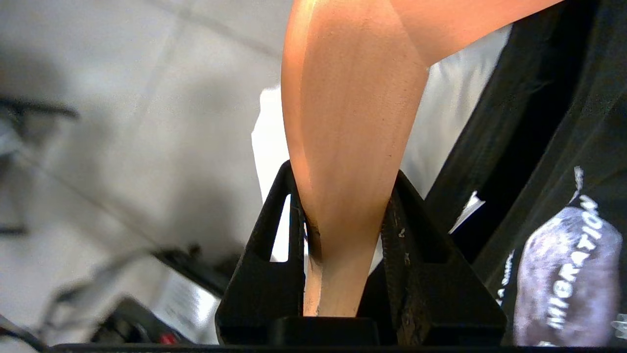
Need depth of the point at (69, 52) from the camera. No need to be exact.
95 cm.
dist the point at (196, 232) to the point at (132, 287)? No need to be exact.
27 cm.
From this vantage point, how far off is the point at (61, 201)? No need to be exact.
95 cm.
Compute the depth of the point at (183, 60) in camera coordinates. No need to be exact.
86 cm.
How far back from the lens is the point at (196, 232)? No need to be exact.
84 cm.
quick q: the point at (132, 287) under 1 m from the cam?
Yep.
